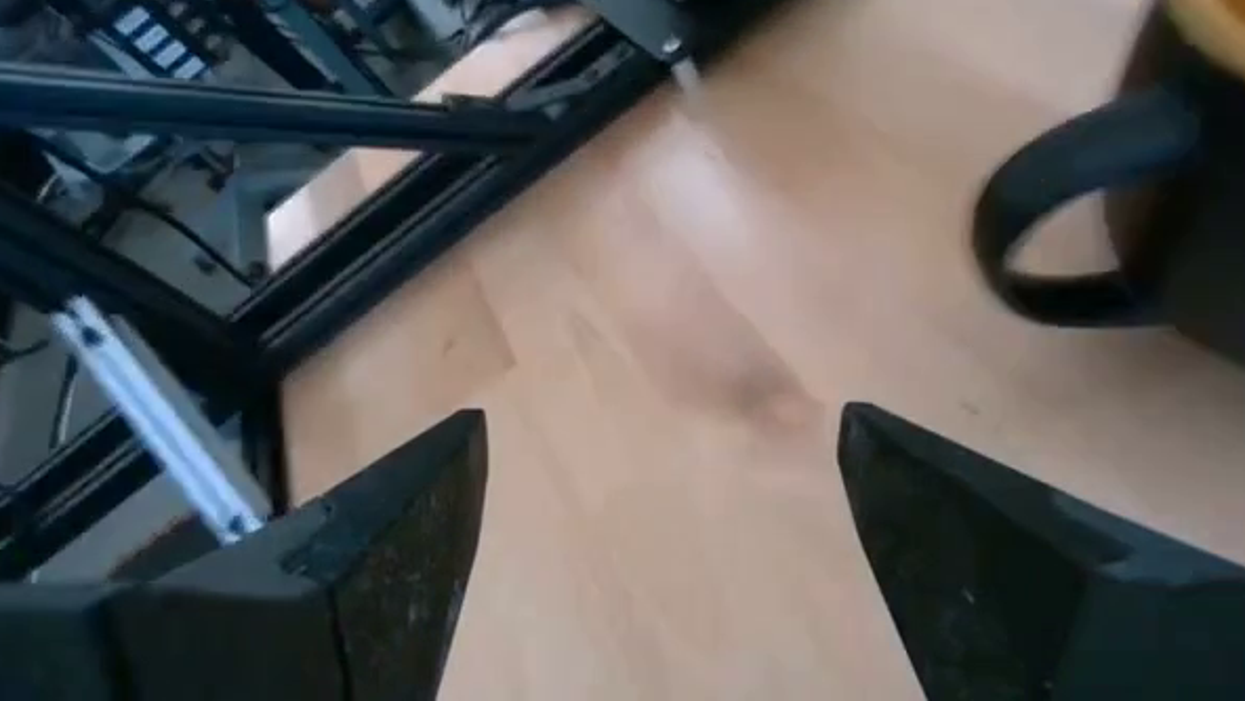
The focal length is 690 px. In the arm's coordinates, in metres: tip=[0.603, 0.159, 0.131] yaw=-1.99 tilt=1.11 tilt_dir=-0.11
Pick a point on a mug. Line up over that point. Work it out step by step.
Mug: at (1172, 150)
Where the gripper would land: (867, 624)
Offset right in the image ≈ 0.098 m
Offset up in the image ≈ 0.063 m
Image right, in the arm's axes = (cos(yaw), sin(yaw)) = (cos(-1.99), sin(-1.99)) = (-0.407, -0.913)
Image up, in the arm's axes = (-sin(yaw), cos(yaw)) = (0.913, -0.407)
Move = offset right * image right + offset up * image up = 0.098 * (-0.407, -0.913) + 0.063 * (0.913, -0.407) = (0.018, -0.115) m
Target = tip + move = (0.603, 0.159) + (0.018, -0.115) = (0.621, 0.044) m
Length of the move = sqrt(0.018^2 + (-0.115)^2) = 0.116 m
Already lined up (within 0.02 m)? 0.116 >= 0.02, so no
